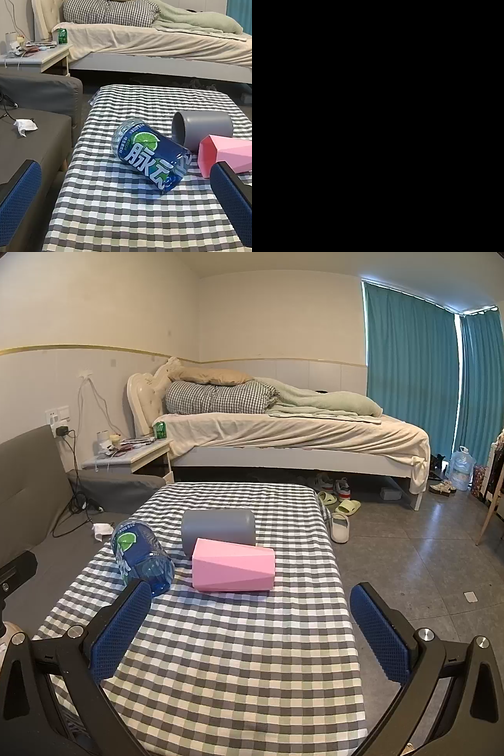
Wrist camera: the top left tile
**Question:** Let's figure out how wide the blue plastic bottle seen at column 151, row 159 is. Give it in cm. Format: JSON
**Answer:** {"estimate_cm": 6.2}

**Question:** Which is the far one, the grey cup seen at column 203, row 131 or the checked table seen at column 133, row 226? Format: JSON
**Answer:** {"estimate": "grey cup"}

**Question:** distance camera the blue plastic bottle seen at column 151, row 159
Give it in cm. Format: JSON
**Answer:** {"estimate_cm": 26.2}

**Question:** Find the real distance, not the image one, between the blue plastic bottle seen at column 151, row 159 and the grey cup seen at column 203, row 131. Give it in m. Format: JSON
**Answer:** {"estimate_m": 0.118}

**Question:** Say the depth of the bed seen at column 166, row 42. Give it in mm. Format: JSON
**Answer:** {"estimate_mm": 1485}

